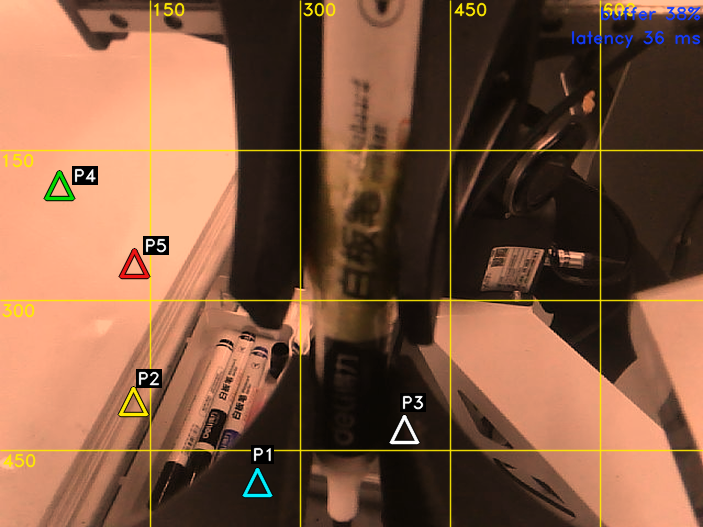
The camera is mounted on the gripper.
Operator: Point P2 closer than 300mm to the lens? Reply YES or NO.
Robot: YES
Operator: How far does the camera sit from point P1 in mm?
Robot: 69
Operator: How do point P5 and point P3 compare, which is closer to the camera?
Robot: point P3
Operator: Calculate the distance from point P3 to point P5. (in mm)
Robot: 241
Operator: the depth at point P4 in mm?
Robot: 280
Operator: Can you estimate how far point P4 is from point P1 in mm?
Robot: 259
